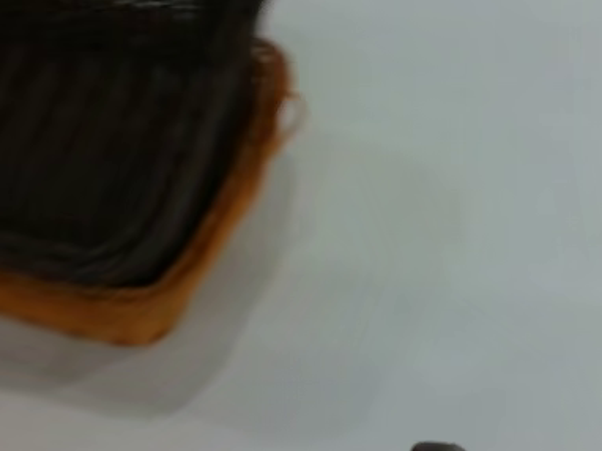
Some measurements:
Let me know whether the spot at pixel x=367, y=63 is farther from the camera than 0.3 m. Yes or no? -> yes
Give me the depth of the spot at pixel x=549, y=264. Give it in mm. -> roughly 548 mm
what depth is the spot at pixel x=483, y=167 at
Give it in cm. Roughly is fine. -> roughly 59 cm
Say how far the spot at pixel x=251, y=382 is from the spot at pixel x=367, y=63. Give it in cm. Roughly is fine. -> roughly 24 cm
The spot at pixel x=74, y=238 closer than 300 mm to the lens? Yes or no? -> no
